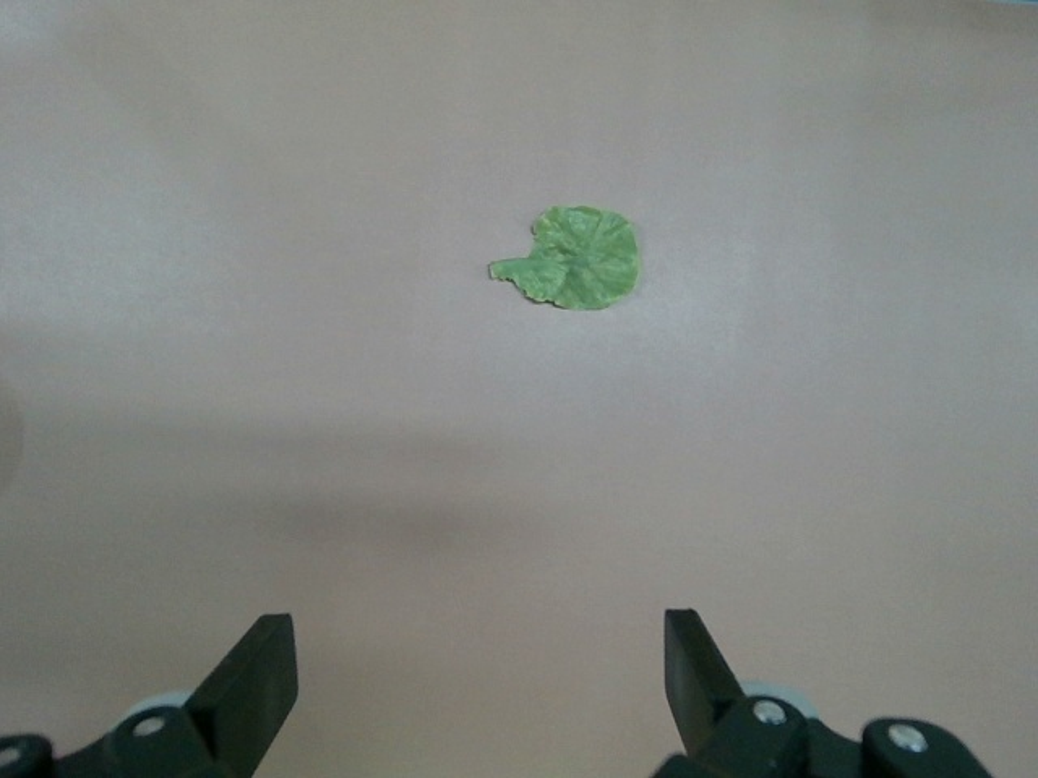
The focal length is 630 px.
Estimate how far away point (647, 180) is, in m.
0.629
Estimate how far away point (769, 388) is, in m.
0.639
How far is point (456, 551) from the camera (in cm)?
64.9
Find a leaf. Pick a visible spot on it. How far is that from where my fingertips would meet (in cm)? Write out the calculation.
Where the fingertips would meet: pixel (481, 619), depth ≈ 16.4 cm
Leaf: pixel (581, 266), depth ≈ 63.2 cm
Forward = object depth − fingertip depth = 63.2 − 16.4 = 46.8 cm
Right of the fingertips ≈ 7.0 cm
Down from the fingertips ≈ -18.6 cm
Straight-line distance = √(forward² + right² + down²) = √(46.8² + 7.0² + (-18.6)²) = 50.8 cm
